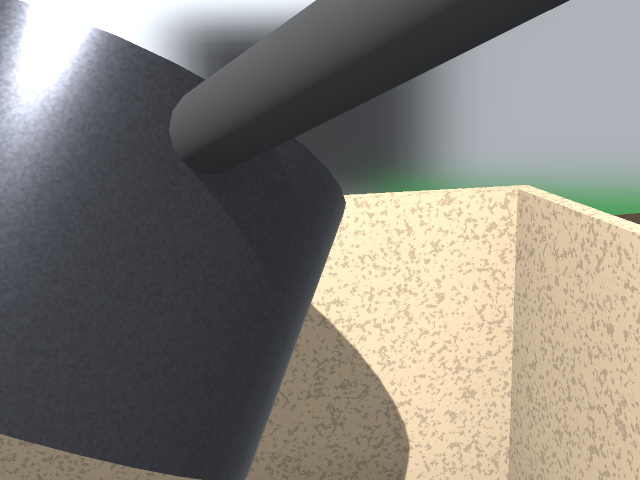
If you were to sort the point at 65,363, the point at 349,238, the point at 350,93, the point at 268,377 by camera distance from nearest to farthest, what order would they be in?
the point at 350,93
the point at 65,363
the point at 268,377
the point at 349,238

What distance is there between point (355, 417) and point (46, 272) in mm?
241

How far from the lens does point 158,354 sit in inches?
6.90

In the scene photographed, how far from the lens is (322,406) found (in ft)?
1.211

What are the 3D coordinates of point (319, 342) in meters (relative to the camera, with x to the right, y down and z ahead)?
(0.000, 0.052, 0.361)

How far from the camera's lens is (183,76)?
17.8 centimetres

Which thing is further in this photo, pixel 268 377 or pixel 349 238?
pixel 349 238

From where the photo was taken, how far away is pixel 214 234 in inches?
7.23

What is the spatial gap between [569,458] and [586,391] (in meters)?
0.039

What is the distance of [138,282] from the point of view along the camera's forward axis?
0.563ft

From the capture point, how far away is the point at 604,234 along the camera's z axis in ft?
0.913

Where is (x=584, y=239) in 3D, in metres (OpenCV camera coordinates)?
(0.109, 0.000, 0.294)

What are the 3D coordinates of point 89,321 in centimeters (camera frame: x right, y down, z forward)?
(-5.3, 1.9, 16.6)

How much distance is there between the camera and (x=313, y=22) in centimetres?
13.2

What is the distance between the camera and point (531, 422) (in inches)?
14.12

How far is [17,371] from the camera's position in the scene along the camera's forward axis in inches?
6.27

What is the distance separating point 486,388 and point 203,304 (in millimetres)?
238

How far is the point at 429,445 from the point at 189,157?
261 mm

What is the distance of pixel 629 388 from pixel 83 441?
0.199 meters

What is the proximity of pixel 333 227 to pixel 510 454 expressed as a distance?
219 mm

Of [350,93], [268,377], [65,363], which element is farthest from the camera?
[268,377]

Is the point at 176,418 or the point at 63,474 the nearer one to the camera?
the point at 176,418
